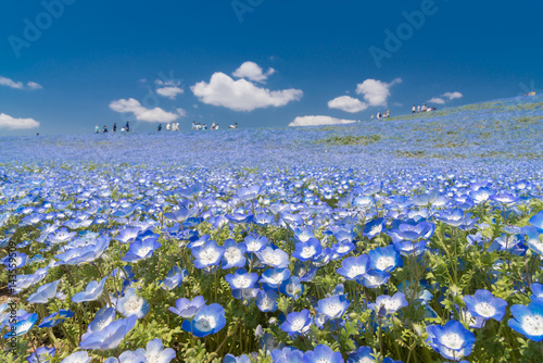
Which object, pixel (535, 276) or the blue nemophila flower at pixel (109, 335), has more distance to the camera? Tell me briefly.
Pixel (535, 276) is deeper.
From where this photo was taken, how far away is pixel (329, 310)? Tell me briefly.
Its depth is about 19.8 centimeters.
distance from the blue nemophila flower at pixel (109, 335) to pixel (535, 276)? Tell me briefly.
approx 25.1 centimeters
